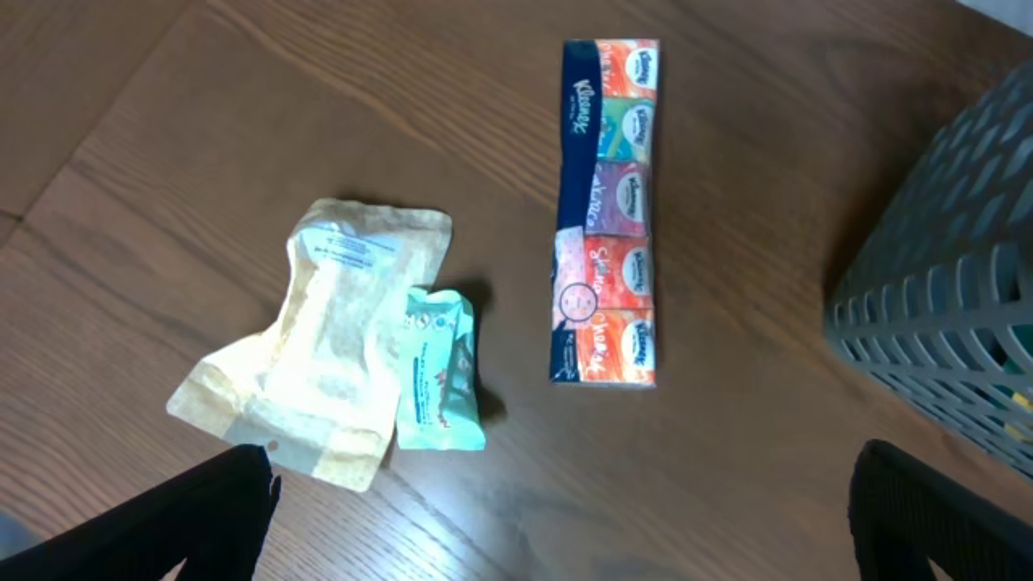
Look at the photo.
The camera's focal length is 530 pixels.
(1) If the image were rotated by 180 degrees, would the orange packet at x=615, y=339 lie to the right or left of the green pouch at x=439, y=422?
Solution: left
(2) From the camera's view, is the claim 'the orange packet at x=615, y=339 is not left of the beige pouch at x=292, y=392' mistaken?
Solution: no
